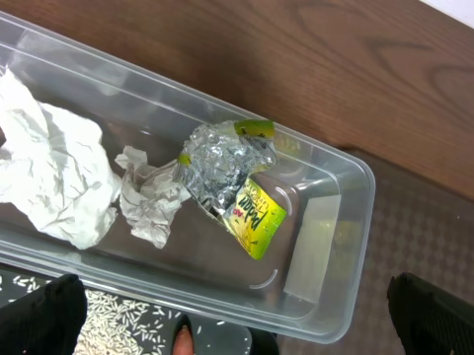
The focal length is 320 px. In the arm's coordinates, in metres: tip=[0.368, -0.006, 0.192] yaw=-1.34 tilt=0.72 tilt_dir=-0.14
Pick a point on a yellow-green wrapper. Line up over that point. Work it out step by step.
Yellow-green wrapper: at (255, 211)
Spot straight below the gripper: (165, 259)
Error right in the image ≈ 0.077 m
Error up in the image ≈ 0.045 m
Image right, in the arm's axes = (cos(yaw), sin(yaw)) = (cos(-1.34), sin(-1.34)) = (0.229, -0.973)
Image up, in the arm's axes = (-sin(yaw), cos(yaw)) = (0.973, 0.229)
Move = error right * image right + error up * image up = 0.077 * (0.229, -0.973) + 0.045 * (0.973, 0.229) = (0.061, -0.065) m
Target = tip + move = (0.368, -0.006) + (0.061, -0.065) = (0.429, -0.071) m
Length of the move = sqrt(0.061^2 + (-0.065)^2) = 0.089 m
Lined up before the move (within 0.02 m)? 0.089 >= 0.02, so no
